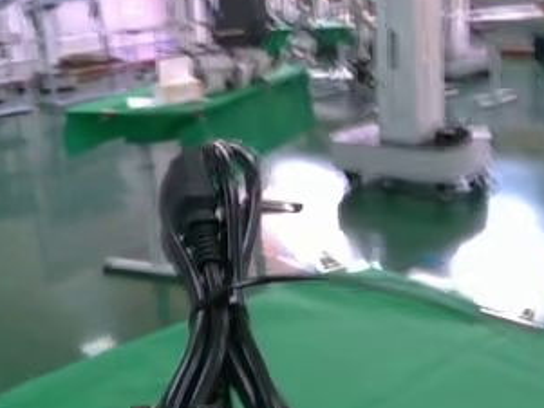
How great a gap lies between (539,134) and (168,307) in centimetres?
316.4

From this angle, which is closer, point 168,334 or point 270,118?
point 168,334

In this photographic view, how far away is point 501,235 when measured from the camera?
10.542ft

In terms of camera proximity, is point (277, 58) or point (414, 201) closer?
point (277, 58)

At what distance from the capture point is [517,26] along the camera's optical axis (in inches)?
261.86

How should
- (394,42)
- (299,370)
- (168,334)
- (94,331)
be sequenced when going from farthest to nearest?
(394,42) → (94,331) → (168,334) → (299,370)

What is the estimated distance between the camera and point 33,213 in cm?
374.2

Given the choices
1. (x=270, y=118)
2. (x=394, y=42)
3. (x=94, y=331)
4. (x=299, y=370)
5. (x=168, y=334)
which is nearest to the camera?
(x=299, y=370)

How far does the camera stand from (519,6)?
751.0cm

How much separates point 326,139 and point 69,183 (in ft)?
5.818

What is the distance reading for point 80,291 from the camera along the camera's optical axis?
2.771 m

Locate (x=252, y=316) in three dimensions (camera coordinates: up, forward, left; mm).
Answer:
(-143, 917, 27)

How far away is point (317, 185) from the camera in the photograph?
396.3 centimetres

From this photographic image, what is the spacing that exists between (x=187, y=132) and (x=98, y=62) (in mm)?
5777

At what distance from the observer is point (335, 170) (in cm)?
422.4

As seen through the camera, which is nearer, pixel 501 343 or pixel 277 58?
pixel 501 343

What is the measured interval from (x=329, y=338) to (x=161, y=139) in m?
1.736

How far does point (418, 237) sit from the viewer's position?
126.02 inches

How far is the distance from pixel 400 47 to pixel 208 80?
1.198m

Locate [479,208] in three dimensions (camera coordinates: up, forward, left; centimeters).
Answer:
(-1.6, 354.6, -96.0)

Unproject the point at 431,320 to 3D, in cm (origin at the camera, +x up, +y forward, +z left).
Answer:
(-13.8, 89.6, -18.5)

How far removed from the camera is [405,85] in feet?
11.670

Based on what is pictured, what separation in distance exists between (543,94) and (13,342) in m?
4.984
